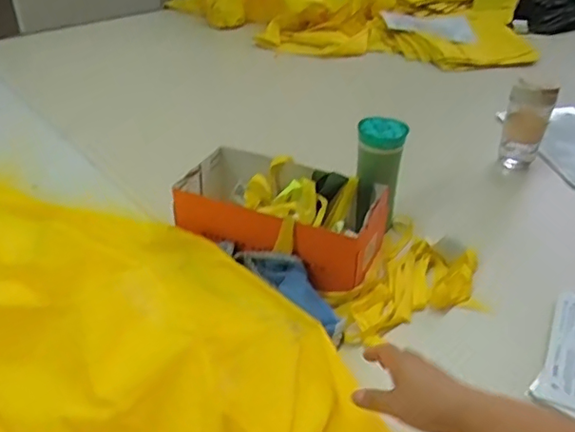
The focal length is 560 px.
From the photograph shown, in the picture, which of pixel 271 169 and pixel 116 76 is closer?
pixel 271 169

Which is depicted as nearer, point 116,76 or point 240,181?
point 240,181

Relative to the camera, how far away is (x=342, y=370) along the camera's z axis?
2.256ft

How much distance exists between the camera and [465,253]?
0.889 metres

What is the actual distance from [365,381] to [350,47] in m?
1.197

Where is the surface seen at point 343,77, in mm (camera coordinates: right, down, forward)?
(171, -421, 1717)

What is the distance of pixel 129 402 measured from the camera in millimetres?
538

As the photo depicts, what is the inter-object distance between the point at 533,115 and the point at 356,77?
0.720 meters

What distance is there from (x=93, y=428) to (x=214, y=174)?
1.790 ft

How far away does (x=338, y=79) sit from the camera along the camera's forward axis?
5.670 feet

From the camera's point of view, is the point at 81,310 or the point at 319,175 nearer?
the point at 81,310

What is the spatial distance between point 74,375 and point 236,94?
4.602 ft

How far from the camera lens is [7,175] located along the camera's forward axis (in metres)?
1.123

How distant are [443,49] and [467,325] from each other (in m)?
1.049

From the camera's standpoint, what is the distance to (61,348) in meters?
0.601

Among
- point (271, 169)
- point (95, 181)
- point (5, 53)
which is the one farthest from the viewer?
point (5, 53)

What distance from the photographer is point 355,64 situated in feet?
5.500

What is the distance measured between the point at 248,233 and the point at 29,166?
569 millimetres

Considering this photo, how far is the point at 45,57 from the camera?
176.2cm

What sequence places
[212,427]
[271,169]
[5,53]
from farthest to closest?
[5,53] → [271,169] → [212,427]

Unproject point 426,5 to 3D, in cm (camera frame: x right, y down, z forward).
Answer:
(46.6, -70.6, 189.3)

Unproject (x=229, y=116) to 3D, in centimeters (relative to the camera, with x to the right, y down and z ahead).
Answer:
(-19.6, -33.6, 190.9)

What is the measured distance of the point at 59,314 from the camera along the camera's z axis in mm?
621
